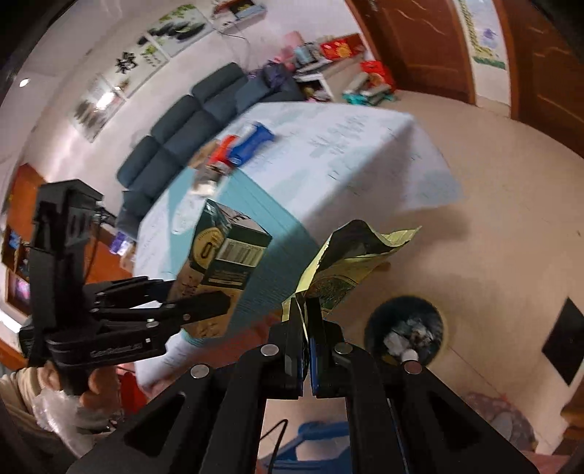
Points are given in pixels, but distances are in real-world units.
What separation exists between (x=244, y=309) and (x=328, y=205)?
0.196 meters

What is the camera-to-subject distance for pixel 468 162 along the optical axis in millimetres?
957

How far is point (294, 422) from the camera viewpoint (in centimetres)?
76.7

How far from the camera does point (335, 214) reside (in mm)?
298

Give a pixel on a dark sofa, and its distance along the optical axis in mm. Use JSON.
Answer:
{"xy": [190, 124], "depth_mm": 1854}

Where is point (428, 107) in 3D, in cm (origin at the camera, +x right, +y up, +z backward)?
(104.7, 116.9, -132.8)

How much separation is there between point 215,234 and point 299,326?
10.5 centimetres

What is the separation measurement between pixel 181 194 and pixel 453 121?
176.3cm

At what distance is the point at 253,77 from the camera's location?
1740 mm

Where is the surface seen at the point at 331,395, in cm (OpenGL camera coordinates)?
(1.1, -5.2, -6.8)

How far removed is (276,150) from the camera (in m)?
0.416

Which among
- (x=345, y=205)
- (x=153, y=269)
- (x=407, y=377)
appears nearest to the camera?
(x=407, y=377)

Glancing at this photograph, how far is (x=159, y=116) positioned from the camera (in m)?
1.826

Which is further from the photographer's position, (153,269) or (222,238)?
(153,269)

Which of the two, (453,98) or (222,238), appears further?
(453,98)

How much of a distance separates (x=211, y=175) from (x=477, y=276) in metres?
1.014

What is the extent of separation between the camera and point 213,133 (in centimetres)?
196.7

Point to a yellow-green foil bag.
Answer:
(350, 263)

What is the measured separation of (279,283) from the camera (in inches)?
12.45
